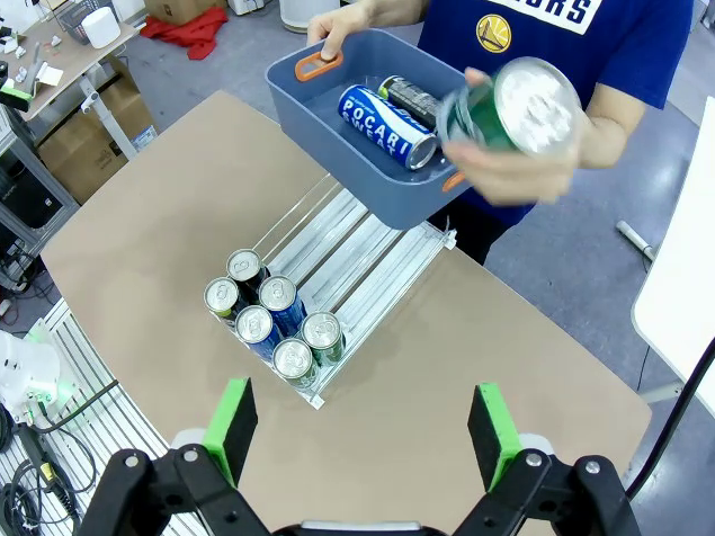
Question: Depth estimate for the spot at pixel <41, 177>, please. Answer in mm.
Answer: 1380 mm.

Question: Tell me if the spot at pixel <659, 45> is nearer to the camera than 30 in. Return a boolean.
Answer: True

